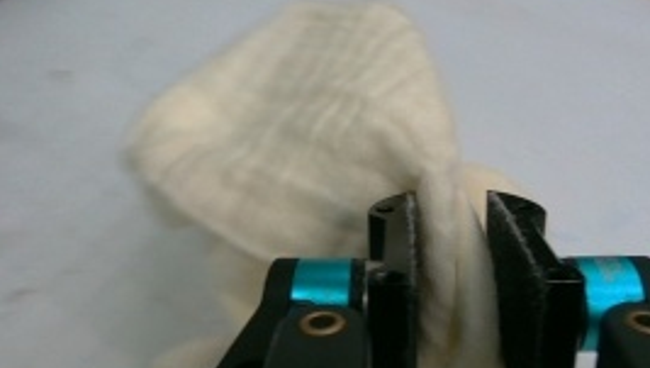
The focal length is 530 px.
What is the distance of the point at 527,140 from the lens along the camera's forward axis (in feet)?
0.799

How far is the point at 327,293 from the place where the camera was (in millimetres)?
79

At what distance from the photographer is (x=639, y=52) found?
276 millimetres

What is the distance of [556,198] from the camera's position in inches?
8.60

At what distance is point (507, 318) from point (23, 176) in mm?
250

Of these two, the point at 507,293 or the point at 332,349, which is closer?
the point at 332,349

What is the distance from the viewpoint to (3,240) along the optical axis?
243mm

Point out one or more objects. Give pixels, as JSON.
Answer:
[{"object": "cloth", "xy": [307, 120]}]

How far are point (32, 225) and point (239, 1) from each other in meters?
0.183

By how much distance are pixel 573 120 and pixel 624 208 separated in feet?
0.183

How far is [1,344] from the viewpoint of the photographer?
209 mm

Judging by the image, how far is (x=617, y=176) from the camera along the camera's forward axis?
22.2 centimetres

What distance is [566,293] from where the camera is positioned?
70 mm

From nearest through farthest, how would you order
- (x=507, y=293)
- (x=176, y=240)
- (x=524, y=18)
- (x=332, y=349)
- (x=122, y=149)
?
(x=332, y=349)
(x=507, y=293)
(x=176, y=240)
(x=122, y=149)
(x=524, y=18)

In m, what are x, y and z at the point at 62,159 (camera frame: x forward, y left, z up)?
(0.271, 0.123, 0.011)

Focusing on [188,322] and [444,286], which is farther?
[188,322]

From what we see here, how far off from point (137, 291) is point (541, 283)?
180mm

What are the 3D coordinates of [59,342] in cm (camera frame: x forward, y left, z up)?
(20.6, 9.7, -5.9)
